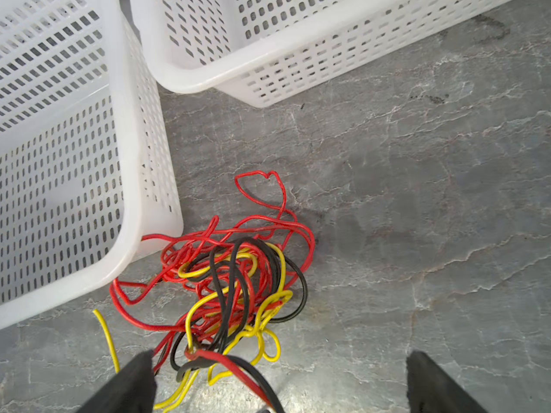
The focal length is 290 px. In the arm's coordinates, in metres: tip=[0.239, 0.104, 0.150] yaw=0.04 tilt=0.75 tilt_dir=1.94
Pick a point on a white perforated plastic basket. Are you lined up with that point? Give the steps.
White perforated plastic basket: at (16, 176)
Spot straight below the gripper: (330, 315)
Gap right in the picture: about -0.365 m
Gap up in the picture: about 0.140 m
Picture right, in the arm's axes = (cos(yaw), sin(yaw)) = (cos(0.04), sin(0.04)) = (0.999, 0.040)
Picture up, in the arm's axes = (-sin(yaw), cos(yaw)) = (-0.040, 0.999)
Move = gap right * picture right + gap up * picture up = -0.365 * (0.999, 0.040) + 0.140 * (-0.040, 0.999) = (-0.370, 0.125) m
New position = tip + move = (0.239, 0.104) + (-0.370, 0.125) = (-0.131, 0.229) m
Length of the move = sqrt((-0.370)^2 + 0.125^2) = 0.391 m
Lined up (within 0.02 m)? 0.391 >= 0.02, so no
